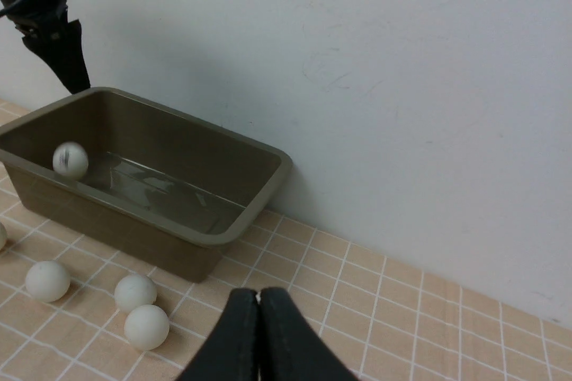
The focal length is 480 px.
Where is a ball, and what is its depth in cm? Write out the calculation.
Pixel: (146, 321)
Endpoints: (129, 339), (166, 314)
Span in pixels = sqrt((166 - 129)^2 + (339 - 314)^2) = 45 px
Physical span ≈ 3.8 cm
Depth = focal length * physical span / span in pixels = 480 * 3.8 / 45 = 40.5 cm
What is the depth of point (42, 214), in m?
0.564
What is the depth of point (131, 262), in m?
0.534
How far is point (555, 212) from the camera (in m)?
0.524
